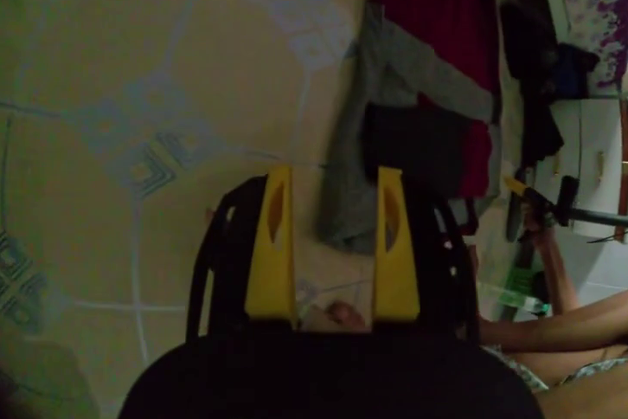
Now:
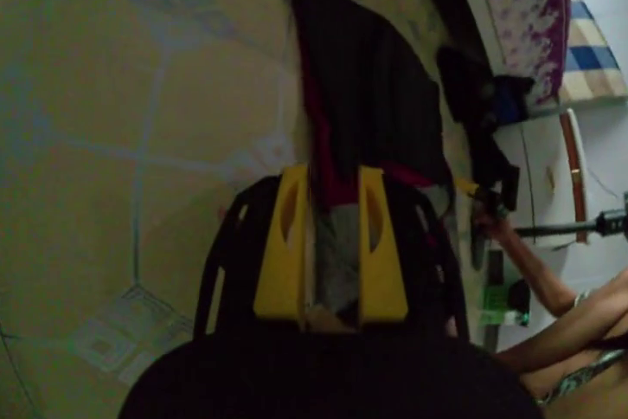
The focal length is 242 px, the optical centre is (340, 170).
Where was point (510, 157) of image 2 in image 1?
[564, 133]
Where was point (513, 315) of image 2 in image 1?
[533, 302]
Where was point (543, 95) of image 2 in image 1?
[606, 78]
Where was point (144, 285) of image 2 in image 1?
[167, 75]
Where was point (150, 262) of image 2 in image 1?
[180, 57]
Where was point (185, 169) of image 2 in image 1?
out of view
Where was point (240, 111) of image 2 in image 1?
out of view
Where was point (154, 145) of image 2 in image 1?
out of view
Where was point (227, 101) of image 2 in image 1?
out of view
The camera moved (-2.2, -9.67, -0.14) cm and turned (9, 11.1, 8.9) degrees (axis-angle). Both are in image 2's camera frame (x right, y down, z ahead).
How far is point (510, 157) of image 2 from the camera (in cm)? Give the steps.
Same point in image 1: (564, 133)
Lens distortion: too large to triangulate
Depth by eye ≈ 97.2 cm
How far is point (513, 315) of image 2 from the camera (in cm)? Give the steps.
Same point in image 1: (533, 302)
Lens distortion: too large to triangulate
Depth by eye ≈ 88.3 cm
